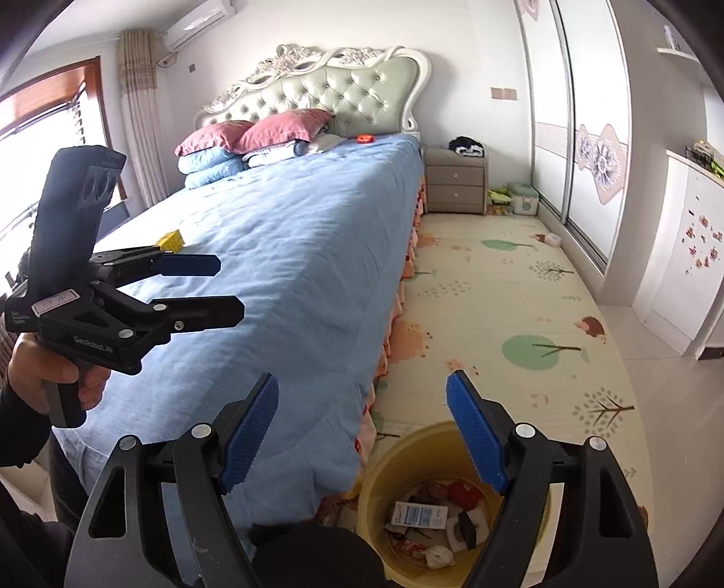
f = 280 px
depth of the white printed carton near (419, 516): 0.420 m
camera proximity the spot at (172, 109) vs the spot at (468, 254): the spot at (468, 254)
the round yellow plastic bin near (389, 457) depth estimate: 0.374 m
the blue quilted cover near (294, 253) distance to camera: 0.382 m
measured distance the spot at (459, 523) to the spot at (177, 241): 0.826 m
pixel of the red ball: no red ball in view
